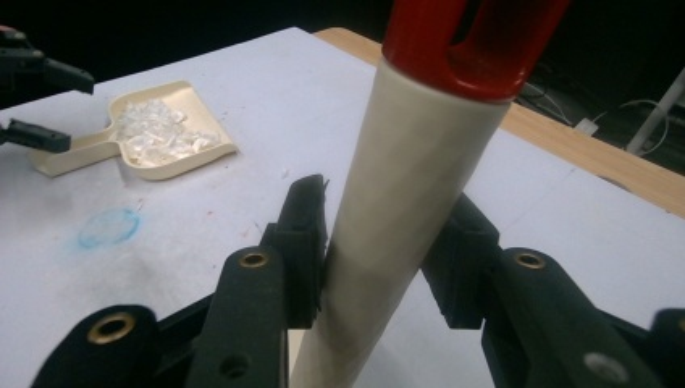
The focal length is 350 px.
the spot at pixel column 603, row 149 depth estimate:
402 mm
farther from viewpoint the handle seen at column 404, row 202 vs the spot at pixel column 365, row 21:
the spot at pixel column 365, row 21
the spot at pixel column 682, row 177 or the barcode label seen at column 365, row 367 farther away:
not in view
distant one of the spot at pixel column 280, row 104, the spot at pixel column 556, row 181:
the spot at pixel column 280, row 104
